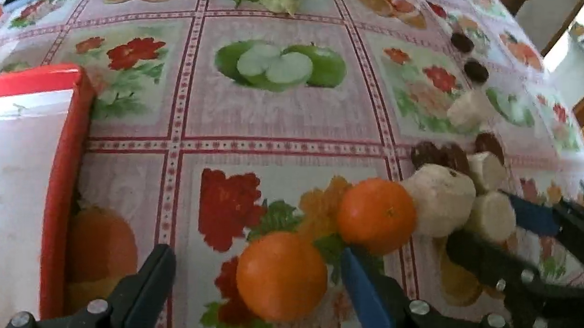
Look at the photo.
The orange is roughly 3 cm across.
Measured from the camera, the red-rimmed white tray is 11 cm away.
